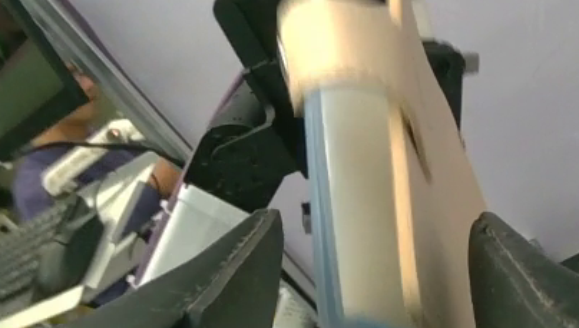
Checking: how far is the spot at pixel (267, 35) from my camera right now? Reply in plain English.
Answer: The camera is separated from the spot at pixel (267, 35) by 0.351 m.
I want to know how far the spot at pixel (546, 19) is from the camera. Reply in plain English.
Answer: The distance between the lens and the spot at pixel (546, 19) is 0.643 m.
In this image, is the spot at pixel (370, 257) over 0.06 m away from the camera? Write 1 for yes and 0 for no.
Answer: 1
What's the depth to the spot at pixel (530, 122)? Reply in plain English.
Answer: From where the picture was taken, the spot at pixel (530, 122) is about 0.708 m away.
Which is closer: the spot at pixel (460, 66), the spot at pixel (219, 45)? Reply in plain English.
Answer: Looking at the spot at pixel (460, 66) and the spot at pixel (219, 45), what sits nearer the lens is the spot at pixel (460, 66).
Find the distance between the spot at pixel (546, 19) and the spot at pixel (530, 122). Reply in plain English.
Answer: The actual distance between the spot at pixel (546, 19) and the spot at pixel (530, 122) is close to 0.128 m.
